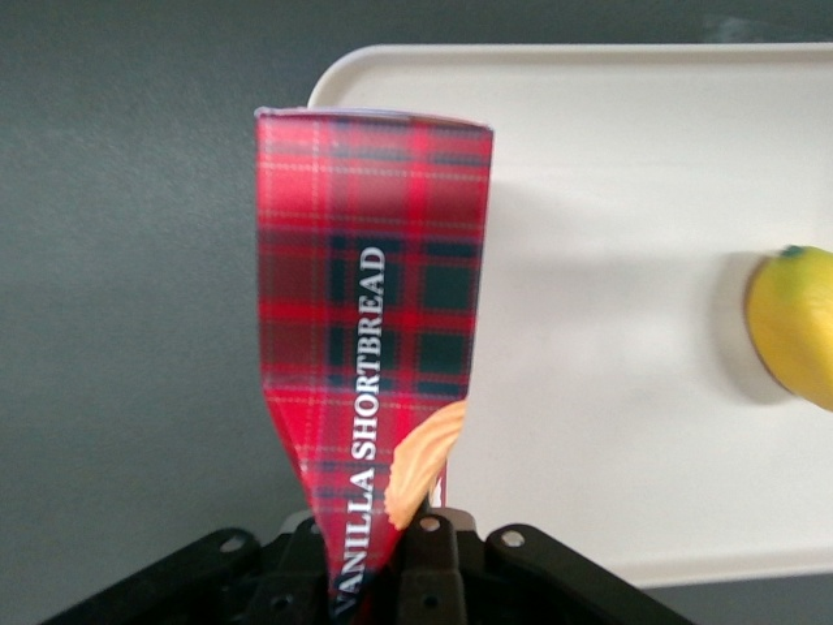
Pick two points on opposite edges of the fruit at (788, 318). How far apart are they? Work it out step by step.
Physical size ~ 6.8 cm
Edge pixels: (788, 246), (788, 389)
Size in the image = 389 - 246 = 143 px
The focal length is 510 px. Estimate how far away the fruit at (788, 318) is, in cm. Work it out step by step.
Depth = focal length * physical size / size in the image = 510 * 6.8 / 143 = 24.3 cm
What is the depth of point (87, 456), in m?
0.24
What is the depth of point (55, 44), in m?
0.21
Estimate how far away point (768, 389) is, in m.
0.26
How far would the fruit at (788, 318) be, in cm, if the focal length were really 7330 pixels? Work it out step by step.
Depth = focal length * physical size / size in the image = 7330 * 6.8 / 143 = 348.6 cm
